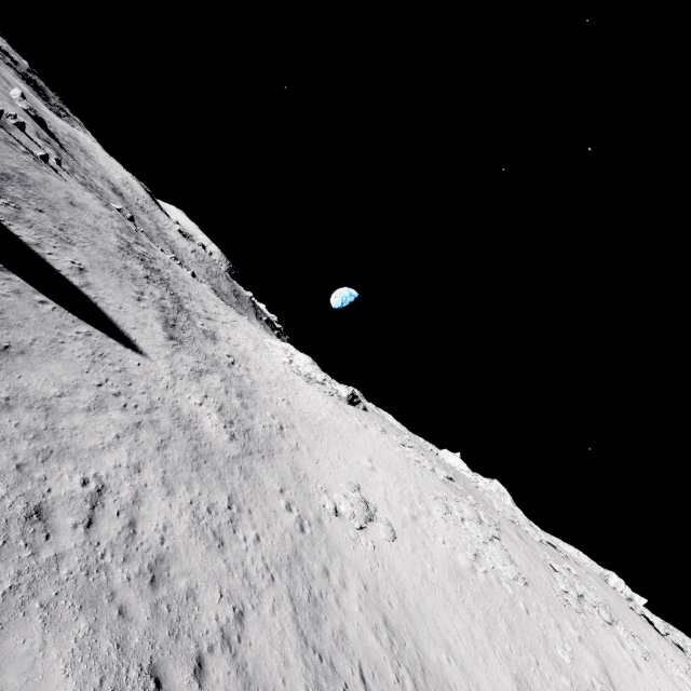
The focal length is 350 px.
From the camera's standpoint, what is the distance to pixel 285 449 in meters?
21.3

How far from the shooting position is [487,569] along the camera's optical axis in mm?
23156

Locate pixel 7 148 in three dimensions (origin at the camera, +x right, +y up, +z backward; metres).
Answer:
(-24.05, 14.00, -24.55)

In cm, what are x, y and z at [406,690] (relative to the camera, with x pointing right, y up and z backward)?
(203, -1151, -1152)

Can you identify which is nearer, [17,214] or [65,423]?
[65,423]

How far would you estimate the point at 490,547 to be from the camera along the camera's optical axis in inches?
1008

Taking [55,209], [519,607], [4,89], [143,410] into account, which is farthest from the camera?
[4,89]

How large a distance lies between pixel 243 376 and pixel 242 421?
7.27 m

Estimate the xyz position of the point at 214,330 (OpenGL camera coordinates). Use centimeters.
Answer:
(-1227, 136, -3231)

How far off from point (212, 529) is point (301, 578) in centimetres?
393

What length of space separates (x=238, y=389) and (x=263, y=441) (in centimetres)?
536

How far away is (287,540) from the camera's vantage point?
14.1 m

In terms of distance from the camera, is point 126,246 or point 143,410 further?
point 126,246

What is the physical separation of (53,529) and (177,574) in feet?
10.2

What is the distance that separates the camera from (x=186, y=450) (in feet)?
46.3

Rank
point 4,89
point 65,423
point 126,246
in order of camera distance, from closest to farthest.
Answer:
point 65,423, point 126,246, point 4,89

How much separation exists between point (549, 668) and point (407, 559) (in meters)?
8.90

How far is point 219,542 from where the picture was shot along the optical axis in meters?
11.0

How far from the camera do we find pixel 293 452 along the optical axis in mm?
21656

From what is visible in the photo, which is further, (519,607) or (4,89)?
(4,89)

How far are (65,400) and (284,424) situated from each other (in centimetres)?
1469

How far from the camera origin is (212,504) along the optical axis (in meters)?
12.4

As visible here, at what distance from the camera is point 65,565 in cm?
702
